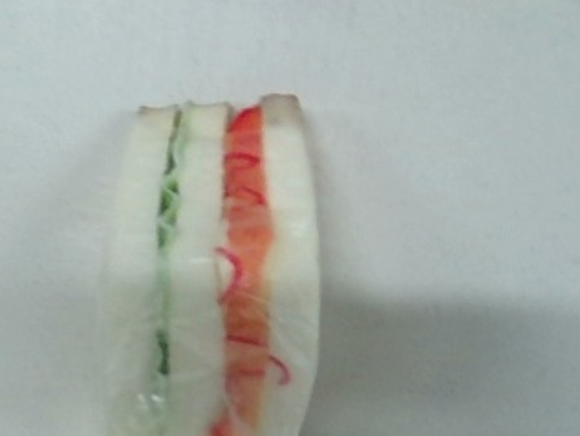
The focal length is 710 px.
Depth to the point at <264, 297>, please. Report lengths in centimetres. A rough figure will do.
14 cm.
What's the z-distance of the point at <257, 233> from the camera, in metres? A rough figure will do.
0.15 m.
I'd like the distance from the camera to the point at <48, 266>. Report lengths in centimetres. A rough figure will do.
21 cm.
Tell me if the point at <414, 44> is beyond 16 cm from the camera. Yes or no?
Yes.
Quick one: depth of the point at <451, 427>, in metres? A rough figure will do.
0.22 m.
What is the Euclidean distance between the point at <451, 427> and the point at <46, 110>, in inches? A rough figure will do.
6 in.
